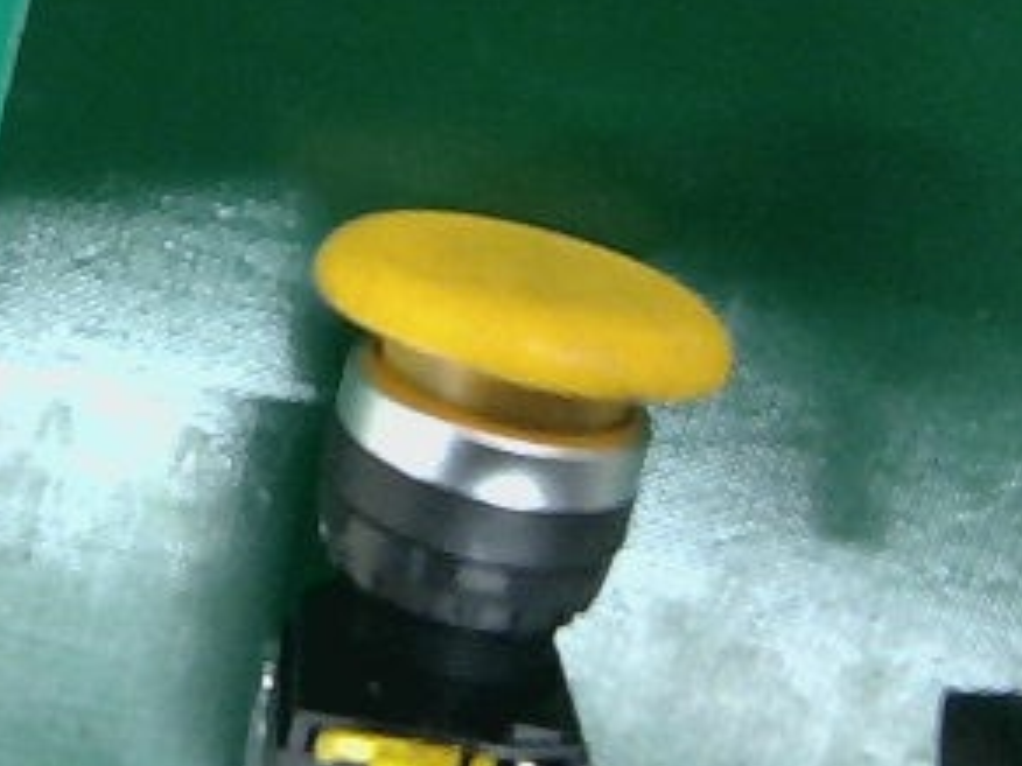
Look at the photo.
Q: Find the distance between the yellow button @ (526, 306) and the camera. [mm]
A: Approximately 147 millimeters.
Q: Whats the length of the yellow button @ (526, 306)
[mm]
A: It comes to about 40 millimeters.
